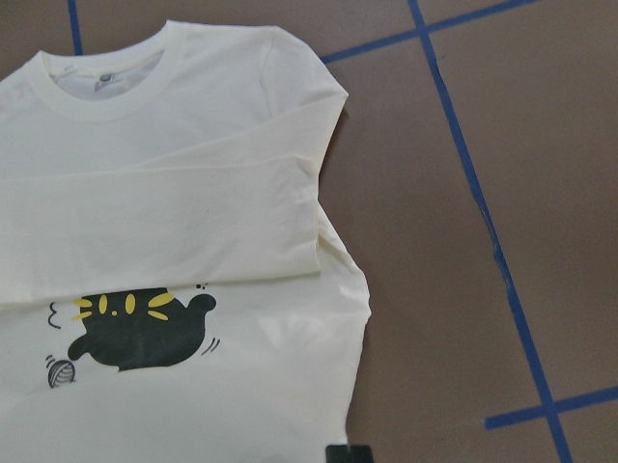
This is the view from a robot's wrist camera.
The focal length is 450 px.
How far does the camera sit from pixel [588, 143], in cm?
44.1 cm or so.
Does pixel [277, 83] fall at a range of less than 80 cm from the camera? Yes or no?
Yes.
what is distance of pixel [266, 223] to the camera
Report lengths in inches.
Looks like 18.2 in.
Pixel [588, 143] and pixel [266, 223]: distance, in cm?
Roughly 33.1 cm in a straight line.
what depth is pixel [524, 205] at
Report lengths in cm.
I'd say 43.5 cm.
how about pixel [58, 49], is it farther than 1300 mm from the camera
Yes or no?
No.
